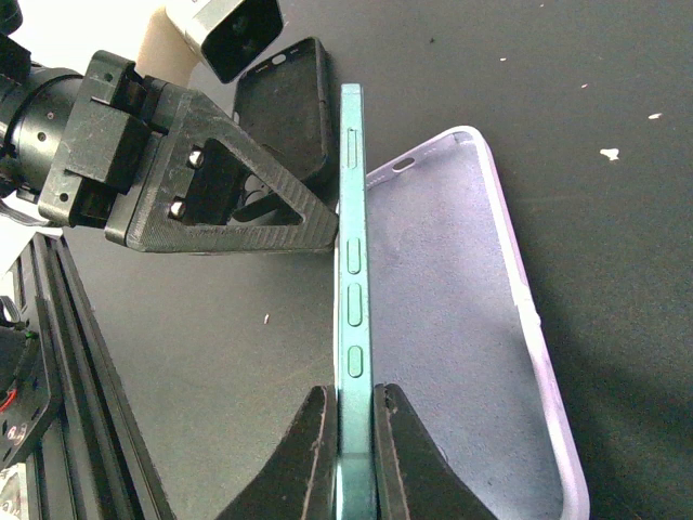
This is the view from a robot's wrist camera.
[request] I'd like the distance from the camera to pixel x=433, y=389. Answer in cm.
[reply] It's roughly 14.7 centimetres from the lens.
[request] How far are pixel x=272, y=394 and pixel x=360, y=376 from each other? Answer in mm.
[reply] Looks like 114 millimetres.
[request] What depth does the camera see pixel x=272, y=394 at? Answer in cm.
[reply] 19.3 centimetres, roughly.
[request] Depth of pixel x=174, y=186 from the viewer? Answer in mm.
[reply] 165 millimetres.
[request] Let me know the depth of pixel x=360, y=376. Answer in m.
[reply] Pixel x=360, y=376 sits about 0.091 metres away.
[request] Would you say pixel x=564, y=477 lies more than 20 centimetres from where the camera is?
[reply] nope
